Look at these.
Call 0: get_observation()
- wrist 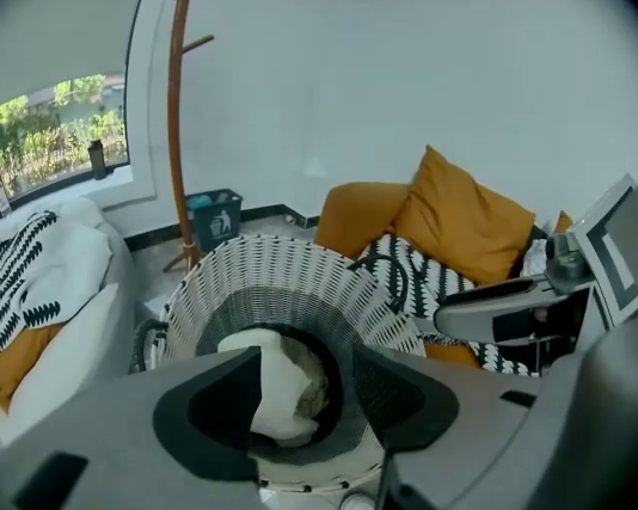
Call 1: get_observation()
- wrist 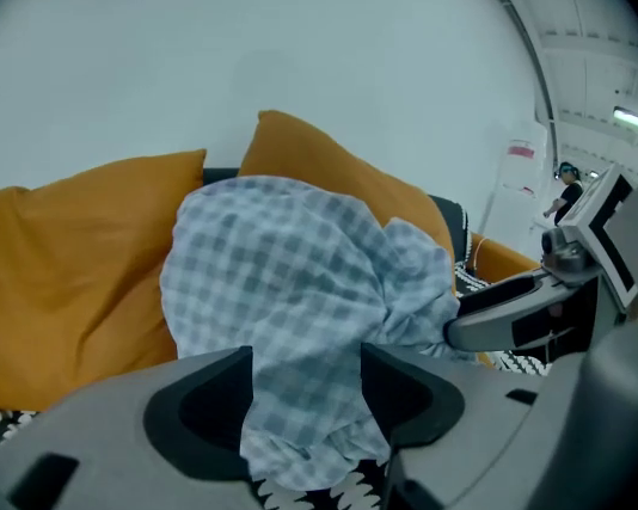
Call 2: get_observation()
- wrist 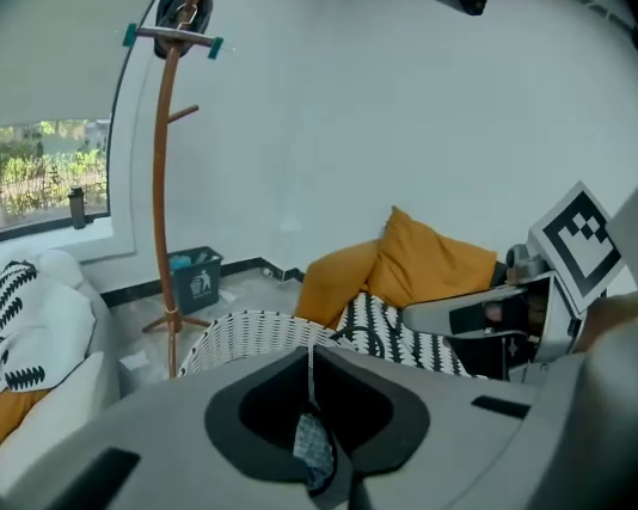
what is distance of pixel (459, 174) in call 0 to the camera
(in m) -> Depth: 0.508 m.
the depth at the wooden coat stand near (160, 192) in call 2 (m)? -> Estimated at 0.359 m.
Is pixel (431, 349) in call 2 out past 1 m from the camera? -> No
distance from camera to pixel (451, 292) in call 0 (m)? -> It's about 0.424 m away.
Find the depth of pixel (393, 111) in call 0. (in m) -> The camera is 0.730 m from pixel (393, 111) in call 0.
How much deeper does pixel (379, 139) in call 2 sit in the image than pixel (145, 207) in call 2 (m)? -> Around 0.280 m, I think.
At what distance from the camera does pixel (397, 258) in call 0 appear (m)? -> 0.490 m.
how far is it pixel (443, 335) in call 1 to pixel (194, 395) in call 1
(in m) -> That's roughly 0.162 m.
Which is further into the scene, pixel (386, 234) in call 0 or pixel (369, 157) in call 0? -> My answer is pixel (369, 157) in call 0.
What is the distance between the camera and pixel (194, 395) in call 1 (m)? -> It's 0.038 m away.
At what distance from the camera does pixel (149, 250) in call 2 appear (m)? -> Close to 0.688 m.
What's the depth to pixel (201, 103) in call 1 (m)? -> Depth: 0.299 m.
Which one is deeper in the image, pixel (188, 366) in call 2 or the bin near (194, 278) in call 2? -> I think the bin near (194, 278) in call 2.
